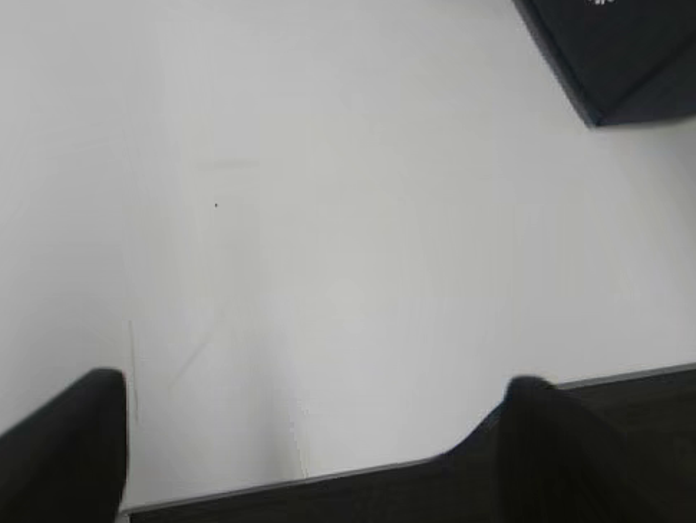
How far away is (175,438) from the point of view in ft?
1.19

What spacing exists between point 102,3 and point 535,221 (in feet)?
1.07

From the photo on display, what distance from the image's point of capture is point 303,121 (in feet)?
1.49

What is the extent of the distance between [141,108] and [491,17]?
252 millimetres

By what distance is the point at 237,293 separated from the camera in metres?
0.40

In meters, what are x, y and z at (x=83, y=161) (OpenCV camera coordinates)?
(-0.163, -0.062, 0.428)

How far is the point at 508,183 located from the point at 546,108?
0.219ft

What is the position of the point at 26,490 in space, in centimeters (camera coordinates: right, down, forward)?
(-3.7, 2.6, 7.9)

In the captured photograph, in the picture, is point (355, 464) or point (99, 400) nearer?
point (99, 400)

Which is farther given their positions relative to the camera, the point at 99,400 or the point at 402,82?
the point at 402,82

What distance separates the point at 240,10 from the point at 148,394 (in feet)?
0.90

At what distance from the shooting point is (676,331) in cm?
41.3

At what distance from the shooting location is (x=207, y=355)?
0.38 metres

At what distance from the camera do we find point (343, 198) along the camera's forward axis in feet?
1.42

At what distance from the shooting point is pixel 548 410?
0.11m

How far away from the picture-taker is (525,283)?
419mm

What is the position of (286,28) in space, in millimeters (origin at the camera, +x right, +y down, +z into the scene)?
(-43, -162, 487)

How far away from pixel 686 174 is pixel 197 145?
0.31 metres

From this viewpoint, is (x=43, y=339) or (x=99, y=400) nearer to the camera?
(x=99, y=400)

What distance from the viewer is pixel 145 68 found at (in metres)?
0.46

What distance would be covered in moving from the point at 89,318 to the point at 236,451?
0.11 m
